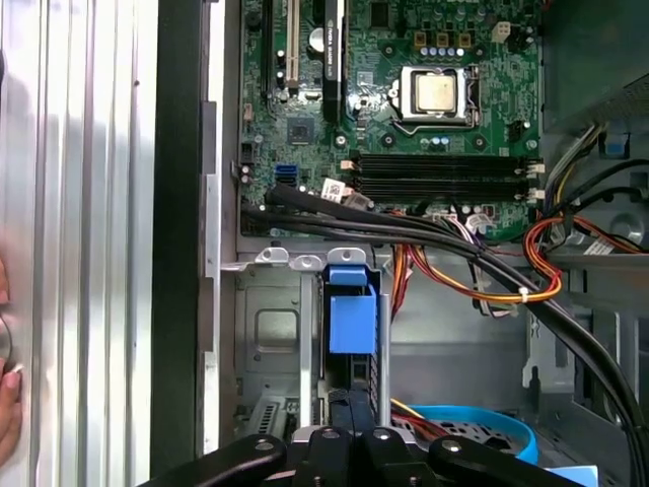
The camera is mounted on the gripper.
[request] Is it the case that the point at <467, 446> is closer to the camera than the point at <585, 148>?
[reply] yes
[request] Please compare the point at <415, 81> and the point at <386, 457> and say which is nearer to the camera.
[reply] the point at <386, 457>
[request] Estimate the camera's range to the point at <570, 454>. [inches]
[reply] roughly 11.0 inches
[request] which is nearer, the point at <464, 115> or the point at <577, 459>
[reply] the point at <577, 459>
